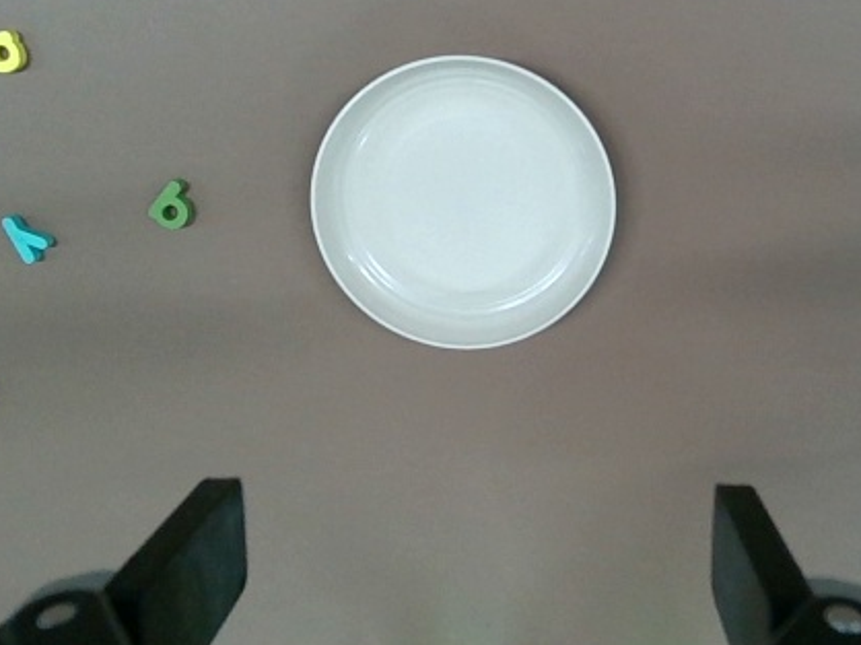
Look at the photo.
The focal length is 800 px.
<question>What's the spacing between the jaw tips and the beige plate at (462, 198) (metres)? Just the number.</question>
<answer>0.381</answer>
